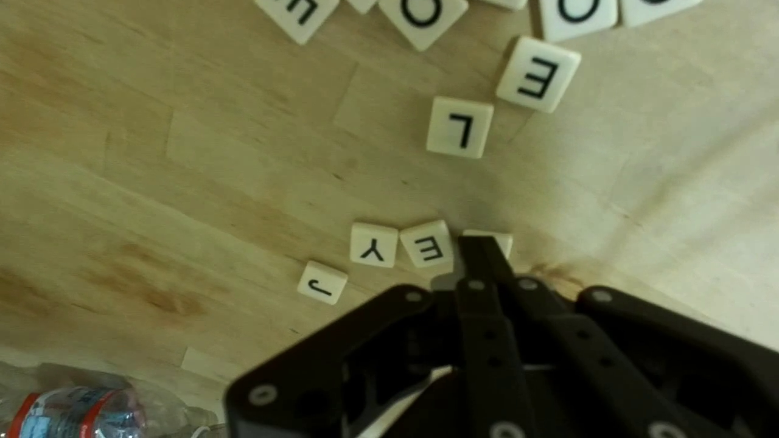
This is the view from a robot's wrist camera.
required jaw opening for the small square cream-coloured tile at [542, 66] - 0.7 inches.
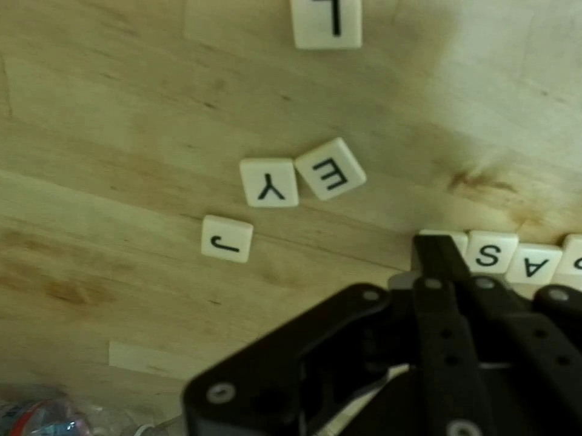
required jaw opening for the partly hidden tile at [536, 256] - 0.7 inches.
